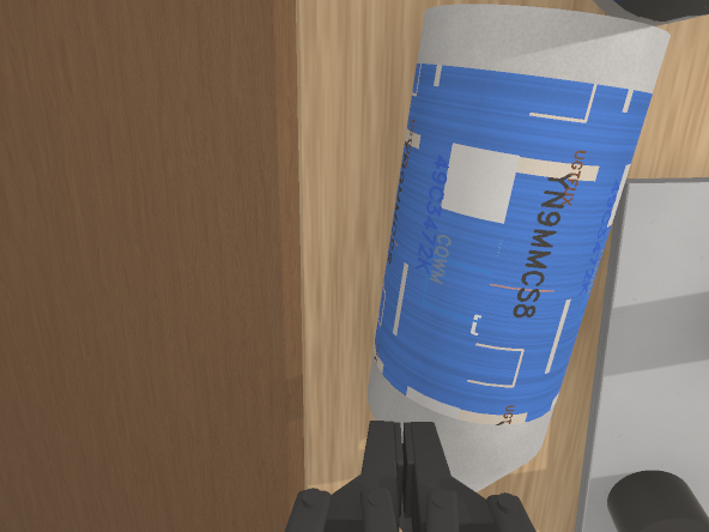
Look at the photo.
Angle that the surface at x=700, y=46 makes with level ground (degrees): 0
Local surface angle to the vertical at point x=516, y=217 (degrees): 88
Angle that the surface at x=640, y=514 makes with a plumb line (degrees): 0
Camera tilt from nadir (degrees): 23
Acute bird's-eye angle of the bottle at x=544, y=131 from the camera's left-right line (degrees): 83
